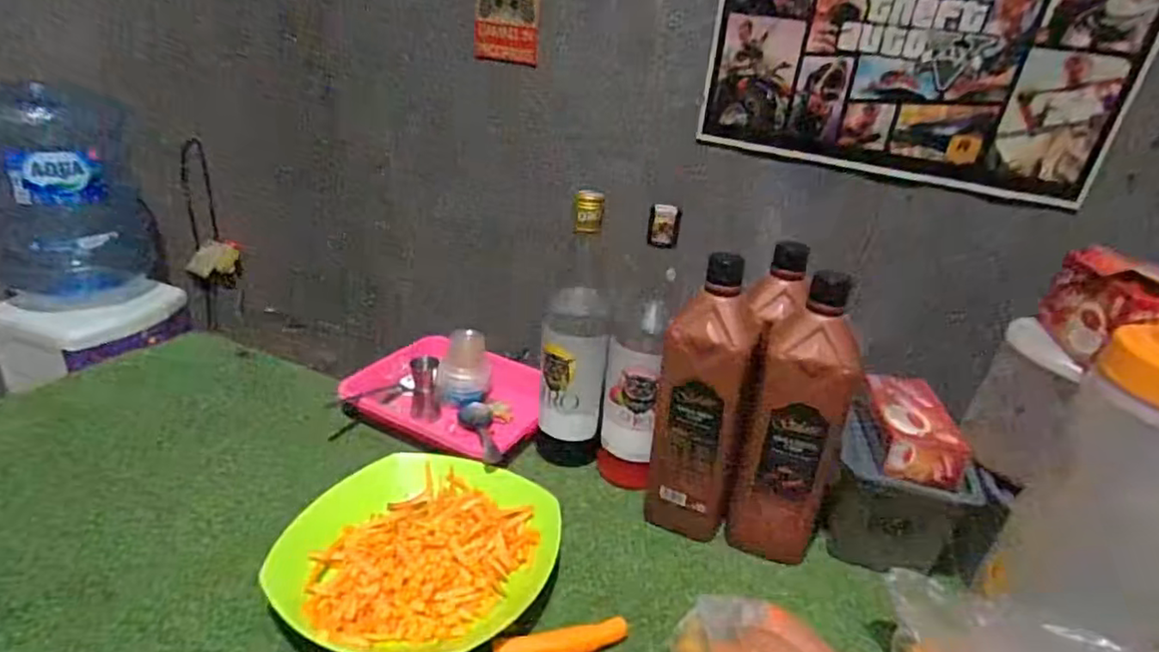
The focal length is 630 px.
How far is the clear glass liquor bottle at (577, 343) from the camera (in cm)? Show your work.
Opposite edges: (588, 188), (562, 465)
True size across the line of sight ~ 28.3 cm
Apparent size = sqrt((588 - 562)**2 + (465 - 188)**2) = 278 px
Distance from the camera = focal length * true size / apparent size = 630 * 28.3 / 278 = 64.1 cm
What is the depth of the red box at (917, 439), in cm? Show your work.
Opposite edges: (917, 378), (917, 483)
True size across the line of sight ~ 9.5 cm
Apparent size = 483 - 378 = 105 px
Distance from the camera = focal length * true size / apparent size = 630 * 9.5 / 105 = 57.0 cm
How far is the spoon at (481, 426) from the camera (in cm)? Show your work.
Opposite edges: (464, 404), (500, 461)
True size across the line of sight ~ 7.3 cm
Apparent size = sqrt((500 - 464)**2 + (461 - 404)**2) = 67 px
Distance from the camera = focal length * true size / apparent size = 630 * 7.3 / 67 = 68.6 cm
